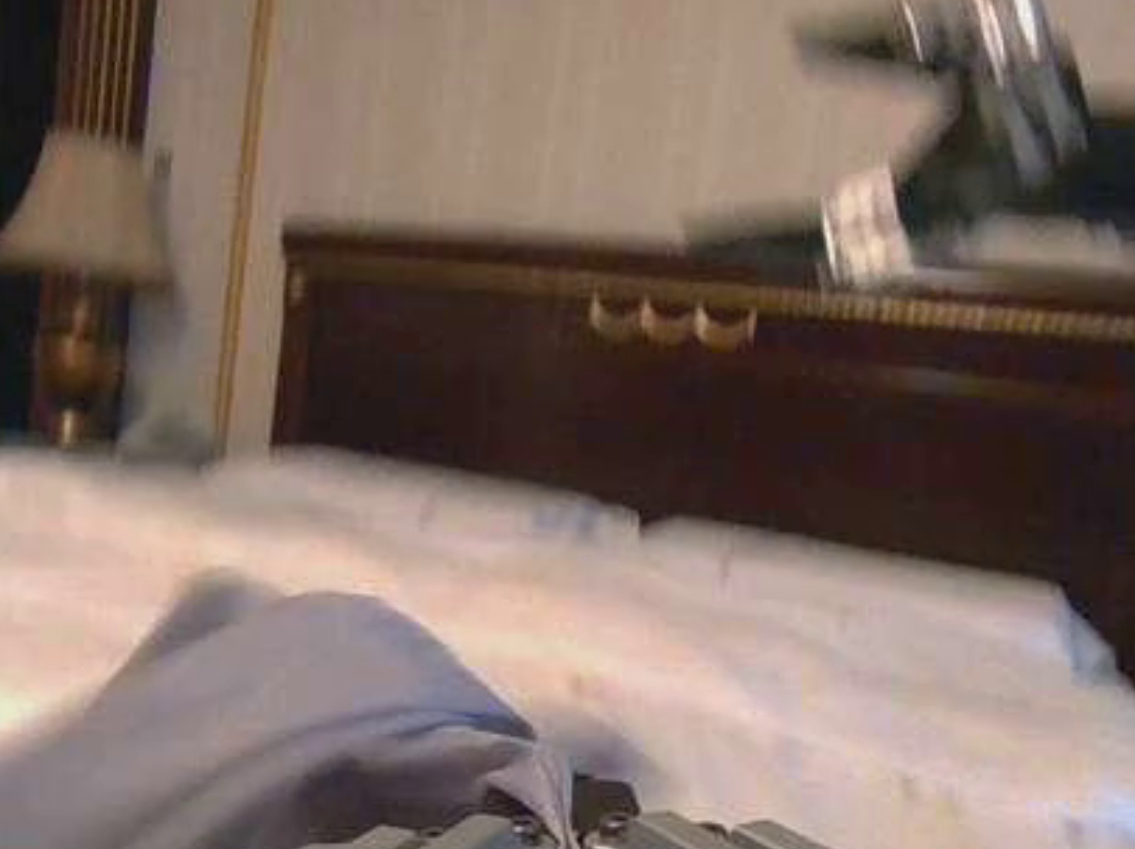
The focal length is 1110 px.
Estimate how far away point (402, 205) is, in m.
2.491
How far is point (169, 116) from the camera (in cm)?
282.5
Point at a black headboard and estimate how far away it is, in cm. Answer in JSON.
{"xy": [769, 421], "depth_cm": 205.4}
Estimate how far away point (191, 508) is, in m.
1.541
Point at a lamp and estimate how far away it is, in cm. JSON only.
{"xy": [85, 214], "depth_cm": 254.9}
